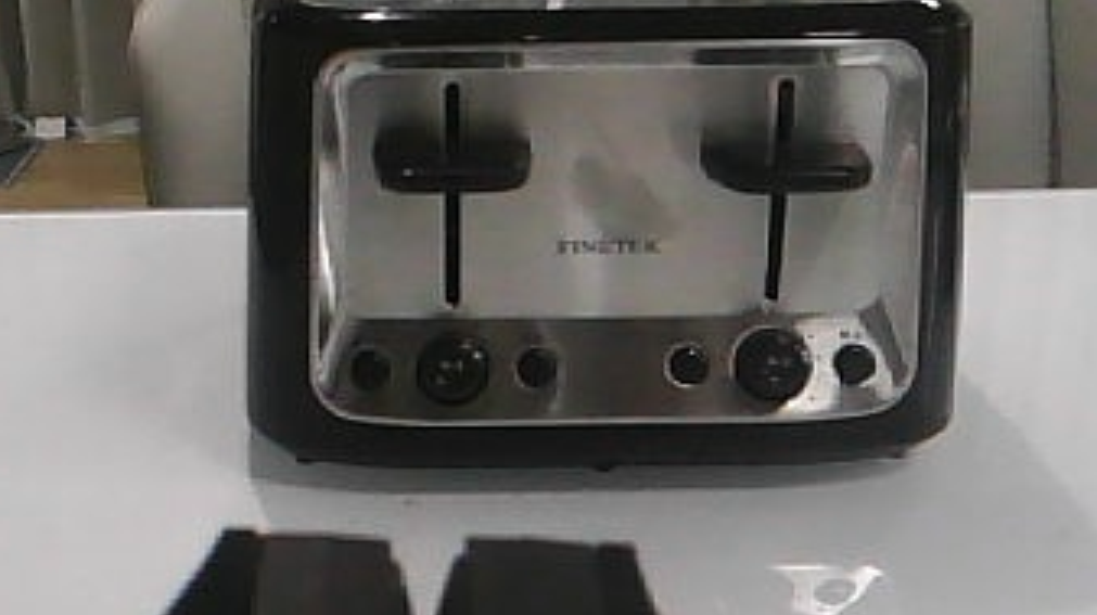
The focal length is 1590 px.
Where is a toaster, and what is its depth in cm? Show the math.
Location: (597, 190)
Endpoints: (249, 193), (961, 193)
Size in the image = 961 - 249 = 712 px
Actual size ≈ 25.4 cm
Distance = focal length * actual size / size in the image = 1590 * 25.4 / 712 = 56.7 cm
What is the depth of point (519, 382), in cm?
57.7
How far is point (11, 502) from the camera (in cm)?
58.5
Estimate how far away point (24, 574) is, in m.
0.53
